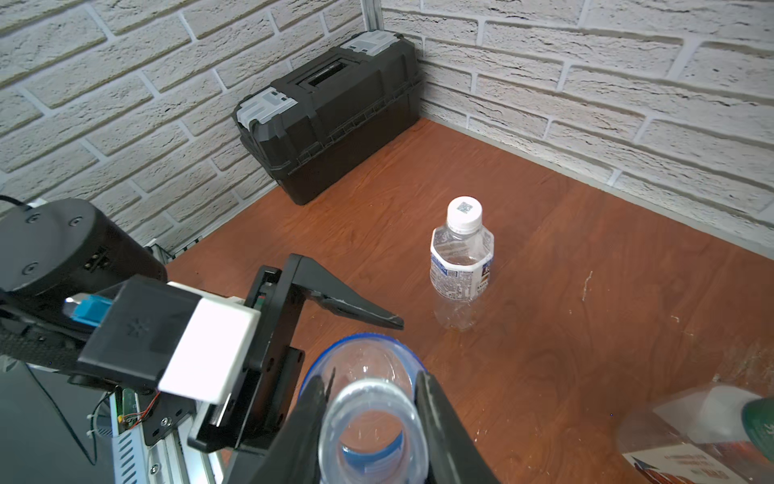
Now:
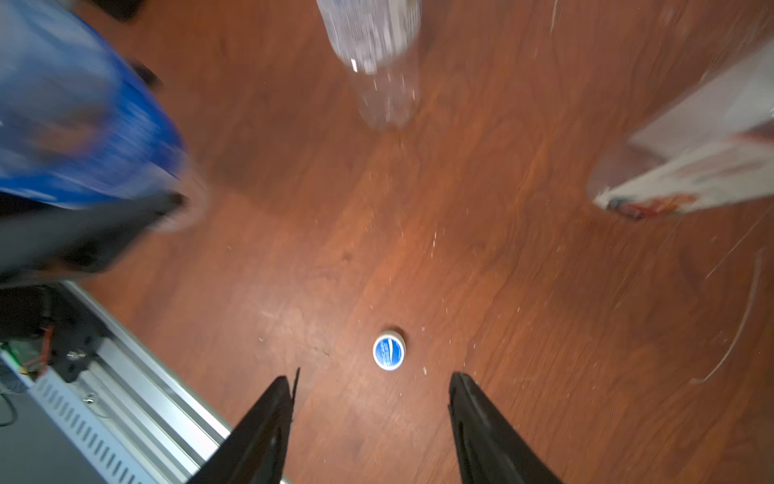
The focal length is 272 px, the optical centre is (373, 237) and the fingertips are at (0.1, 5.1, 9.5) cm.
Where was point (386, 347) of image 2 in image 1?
out of view
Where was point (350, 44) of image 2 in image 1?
[444, 289]
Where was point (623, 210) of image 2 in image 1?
[650, 476]
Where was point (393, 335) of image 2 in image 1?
out of view
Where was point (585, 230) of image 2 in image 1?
[616, 481]
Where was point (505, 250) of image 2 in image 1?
[540, 473]
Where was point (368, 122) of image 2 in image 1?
[439, 319]
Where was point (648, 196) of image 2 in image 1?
[664, 472]
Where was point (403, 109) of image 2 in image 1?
[465, 319]
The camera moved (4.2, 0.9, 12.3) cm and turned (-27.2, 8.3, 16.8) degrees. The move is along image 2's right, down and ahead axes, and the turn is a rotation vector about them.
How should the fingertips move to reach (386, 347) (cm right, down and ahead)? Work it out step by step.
Same point in image 1: out of view, so can't triangulate
Estimated depth ~ 25.6 cm
Right of the camera ~ 1.3 cm
Down from the camera ~ 9.7 cm
From the fingertips = (right, down, depth) - fingertips = (1.3, 9.7, 25.6) - (0.1, 5.1, 9.5) = (1.2, 4.6, 16.1) cm
Would the fingertips close on that exact spot? no
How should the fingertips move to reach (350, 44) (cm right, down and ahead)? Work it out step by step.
Same point in image 1: (444, 289)
Lens distortion: small, but non-square pixels can throw off triangulation
Estimated depth ~ 17.7 cm
Right of the camera ~ -1.4 cm
Down from the camera ~ -11.7 cm
From the fingertips = (right, down, depth) - fingertips = (-1.4, -11.7, 17.7) - (0.1, 5.1, 9.5) = (-1.5, -16.8, 8.2) cm
Would the fingertips close on that exact spot? no
